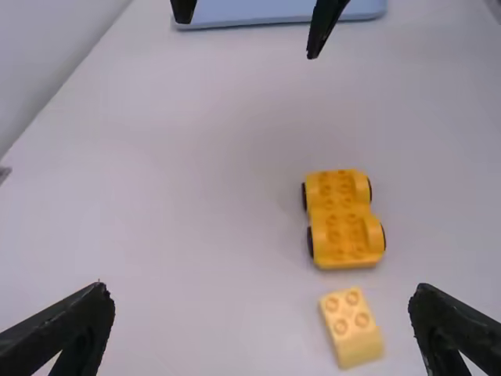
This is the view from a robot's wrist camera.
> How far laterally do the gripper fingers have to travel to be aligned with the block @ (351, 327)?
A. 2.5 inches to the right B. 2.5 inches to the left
A
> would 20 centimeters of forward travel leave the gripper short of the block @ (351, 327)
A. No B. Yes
A
